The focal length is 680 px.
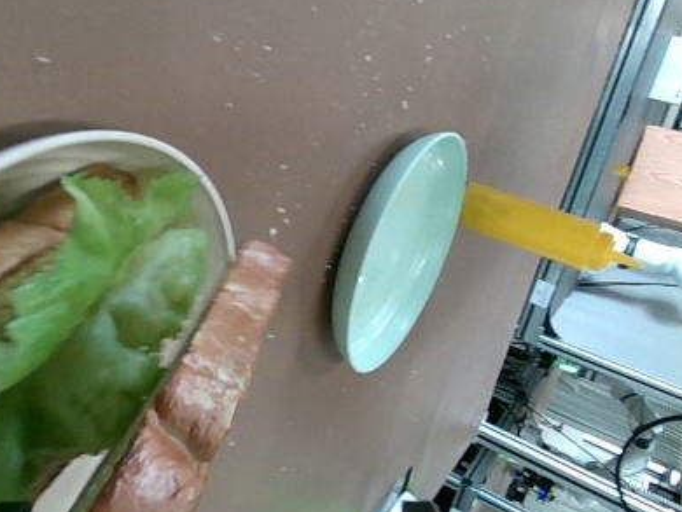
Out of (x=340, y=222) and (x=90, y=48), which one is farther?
(x=340, y=222)

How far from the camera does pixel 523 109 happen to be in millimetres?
843

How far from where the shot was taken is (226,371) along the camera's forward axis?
152 mm

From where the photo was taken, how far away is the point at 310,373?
0.523 metres

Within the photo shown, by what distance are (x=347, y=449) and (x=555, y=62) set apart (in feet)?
1.852

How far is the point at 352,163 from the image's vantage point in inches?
17.75

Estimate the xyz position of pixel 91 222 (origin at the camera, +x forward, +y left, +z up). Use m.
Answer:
(0.184, 0.070, 0.009)

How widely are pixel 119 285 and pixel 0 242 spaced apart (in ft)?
0.142

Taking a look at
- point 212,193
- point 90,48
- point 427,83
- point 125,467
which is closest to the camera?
point 125,467

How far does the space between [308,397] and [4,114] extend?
1.248 feet

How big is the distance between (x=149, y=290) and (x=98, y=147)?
66mm

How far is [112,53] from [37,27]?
34 mm

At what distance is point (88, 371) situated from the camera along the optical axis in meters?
0.174

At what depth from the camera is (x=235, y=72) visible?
30.2cm

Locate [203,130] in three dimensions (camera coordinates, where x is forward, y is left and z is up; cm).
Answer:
(29.6, 6.1, 5.6)

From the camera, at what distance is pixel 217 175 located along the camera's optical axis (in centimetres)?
31.8

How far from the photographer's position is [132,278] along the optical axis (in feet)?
0.606

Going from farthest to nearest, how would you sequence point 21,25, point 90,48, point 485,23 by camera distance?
point 485,23 → point 90,48 → point 21,25

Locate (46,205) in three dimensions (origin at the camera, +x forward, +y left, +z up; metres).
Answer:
(0.210, 0.095, 0.016)

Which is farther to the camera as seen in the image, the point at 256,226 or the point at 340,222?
the point at 340,222

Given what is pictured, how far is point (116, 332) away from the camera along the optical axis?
7.01 inches

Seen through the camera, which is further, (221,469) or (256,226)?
(221,469)

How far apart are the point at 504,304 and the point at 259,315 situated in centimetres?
117.5
